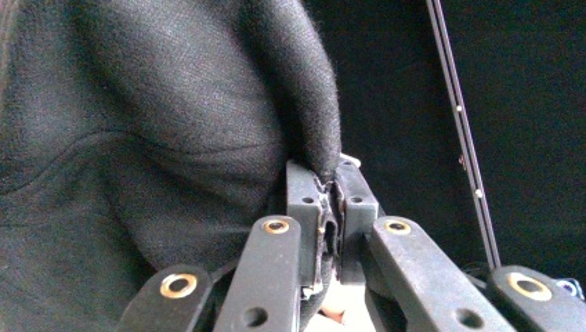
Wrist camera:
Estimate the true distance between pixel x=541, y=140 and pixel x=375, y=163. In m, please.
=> 0.582 m
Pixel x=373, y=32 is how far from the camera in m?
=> 1.150 m
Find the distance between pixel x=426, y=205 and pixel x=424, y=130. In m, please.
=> 0.316 m
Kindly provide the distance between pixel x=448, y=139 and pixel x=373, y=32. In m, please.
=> 0.506 m
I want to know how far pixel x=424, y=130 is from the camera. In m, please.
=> 1.190 m
